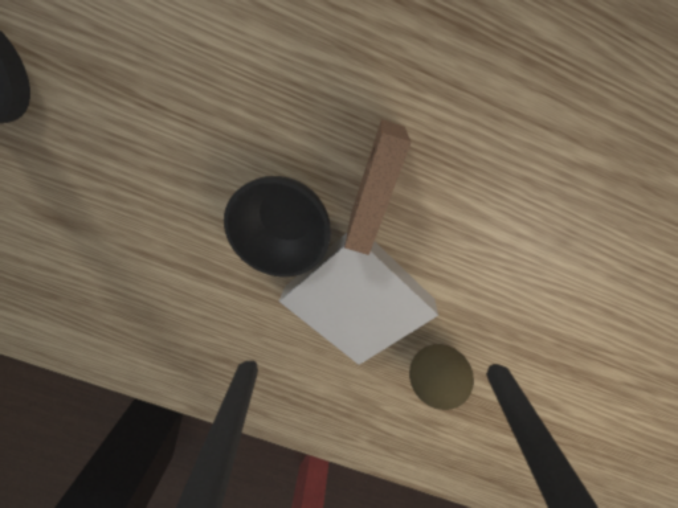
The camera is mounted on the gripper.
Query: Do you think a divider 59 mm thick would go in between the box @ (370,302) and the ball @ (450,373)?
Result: nope
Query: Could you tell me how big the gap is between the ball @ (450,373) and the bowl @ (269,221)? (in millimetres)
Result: about 155 mm
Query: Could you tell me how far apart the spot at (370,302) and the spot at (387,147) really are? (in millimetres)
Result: about 160 mm
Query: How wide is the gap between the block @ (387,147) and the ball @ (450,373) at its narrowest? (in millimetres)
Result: about 150 mm
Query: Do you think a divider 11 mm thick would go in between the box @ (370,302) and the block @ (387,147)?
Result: nope
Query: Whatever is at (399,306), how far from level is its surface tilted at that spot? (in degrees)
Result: about 0 degrees
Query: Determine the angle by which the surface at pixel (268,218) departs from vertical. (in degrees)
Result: about 88 degrees
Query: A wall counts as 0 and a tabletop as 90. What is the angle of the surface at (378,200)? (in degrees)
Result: about 90 degrees
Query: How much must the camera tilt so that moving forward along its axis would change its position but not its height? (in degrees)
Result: about 60 degrees
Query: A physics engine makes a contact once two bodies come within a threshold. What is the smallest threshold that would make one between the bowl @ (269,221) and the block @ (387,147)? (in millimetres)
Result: about 14 mm
